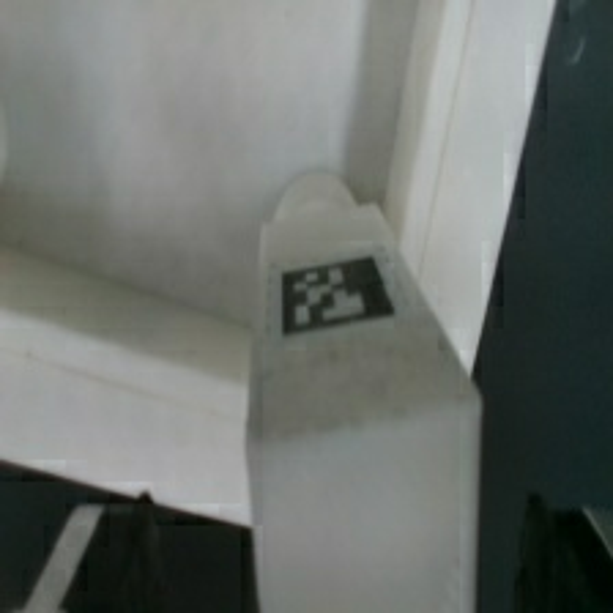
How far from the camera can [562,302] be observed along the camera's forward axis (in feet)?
0.512

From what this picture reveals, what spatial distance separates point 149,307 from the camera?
13.7cm

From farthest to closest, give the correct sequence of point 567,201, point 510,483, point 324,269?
point 510,483, point 567,201, point 324,269

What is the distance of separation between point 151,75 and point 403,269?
0.285ft

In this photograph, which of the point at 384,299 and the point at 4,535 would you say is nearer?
the point at 384,299

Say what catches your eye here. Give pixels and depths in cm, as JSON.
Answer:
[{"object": "leg", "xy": [351, 411], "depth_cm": 5.9}]

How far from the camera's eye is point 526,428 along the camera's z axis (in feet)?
0.543

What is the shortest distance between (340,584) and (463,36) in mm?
84

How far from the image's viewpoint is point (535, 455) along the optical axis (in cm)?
16.8

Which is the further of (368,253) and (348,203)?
(348,203)

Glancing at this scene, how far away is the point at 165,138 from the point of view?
13.4 cm

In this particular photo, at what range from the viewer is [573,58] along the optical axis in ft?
0.455

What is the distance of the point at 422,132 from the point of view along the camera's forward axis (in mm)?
113

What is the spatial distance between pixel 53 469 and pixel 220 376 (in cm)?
5.1

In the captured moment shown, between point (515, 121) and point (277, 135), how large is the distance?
6.8 centimetres

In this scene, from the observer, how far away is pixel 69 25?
0.415 ft

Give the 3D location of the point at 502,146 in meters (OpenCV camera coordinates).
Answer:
(0.051, -0.023, 0.115)

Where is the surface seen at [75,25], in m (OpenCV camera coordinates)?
(-0.069, -0.045, 0.126)
